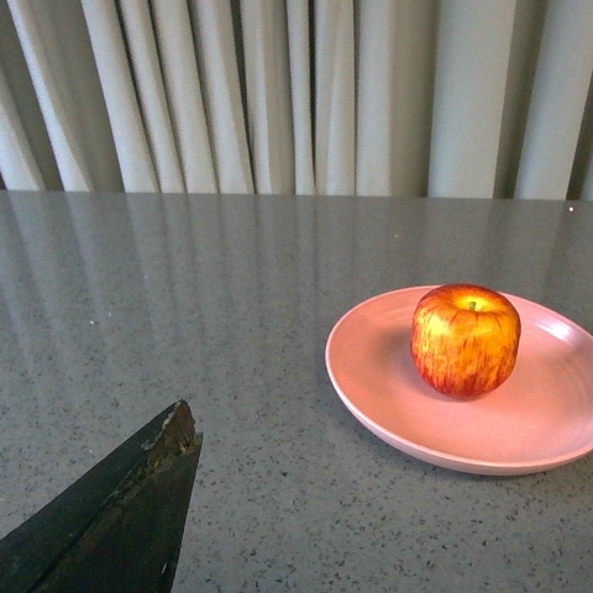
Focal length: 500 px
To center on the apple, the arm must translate right.
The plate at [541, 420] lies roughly 24.6 centimeters from the fingertips.
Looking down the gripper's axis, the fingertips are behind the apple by 17.2 centimeters.
